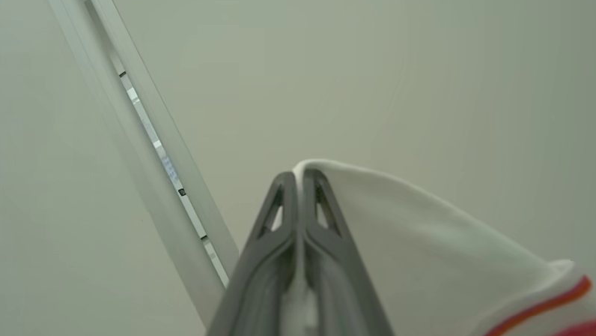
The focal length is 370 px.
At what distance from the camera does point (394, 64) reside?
413 millimetres

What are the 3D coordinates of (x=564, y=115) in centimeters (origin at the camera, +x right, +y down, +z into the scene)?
(27.0, -5.3, 37.7)

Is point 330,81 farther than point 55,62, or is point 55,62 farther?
point 55,62

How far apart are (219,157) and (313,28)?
192 millimetres

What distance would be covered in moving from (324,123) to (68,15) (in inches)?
14.51

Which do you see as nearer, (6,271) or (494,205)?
(494,205)

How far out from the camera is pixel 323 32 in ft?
1.406

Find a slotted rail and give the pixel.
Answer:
(121, 87)

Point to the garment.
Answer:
[421,258]

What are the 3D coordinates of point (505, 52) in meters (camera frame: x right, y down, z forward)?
(0.220, -0.122, 0.390)

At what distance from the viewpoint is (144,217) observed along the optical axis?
0.464 meters

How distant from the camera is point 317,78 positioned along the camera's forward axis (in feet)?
1.410

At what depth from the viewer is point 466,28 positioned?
1.306ft

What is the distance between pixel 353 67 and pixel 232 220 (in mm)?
230

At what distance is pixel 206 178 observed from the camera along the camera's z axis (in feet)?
1.501

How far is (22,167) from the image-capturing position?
49.3 cm

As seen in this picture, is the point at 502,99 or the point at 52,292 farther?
the point at 52,292

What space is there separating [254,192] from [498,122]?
27.8 centimetres

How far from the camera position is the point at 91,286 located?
471 millimetres
